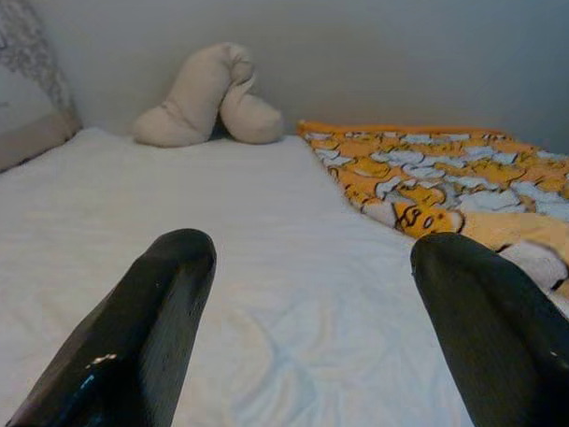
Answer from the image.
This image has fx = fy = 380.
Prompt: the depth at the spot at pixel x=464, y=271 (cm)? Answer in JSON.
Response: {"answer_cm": 7.8}

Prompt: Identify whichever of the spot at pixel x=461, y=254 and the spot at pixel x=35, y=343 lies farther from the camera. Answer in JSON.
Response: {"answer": "spot at pixel x=35, y=343"}

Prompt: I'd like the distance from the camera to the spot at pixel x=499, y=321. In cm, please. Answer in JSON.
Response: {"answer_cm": 6.7}

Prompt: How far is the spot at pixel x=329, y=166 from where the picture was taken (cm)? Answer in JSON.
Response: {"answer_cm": 94.7}

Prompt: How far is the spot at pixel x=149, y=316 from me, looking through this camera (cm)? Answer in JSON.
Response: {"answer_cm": 6.4}

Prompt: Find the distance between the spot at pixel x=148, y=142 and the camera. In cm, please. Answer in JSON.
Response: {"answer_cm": 111.6}

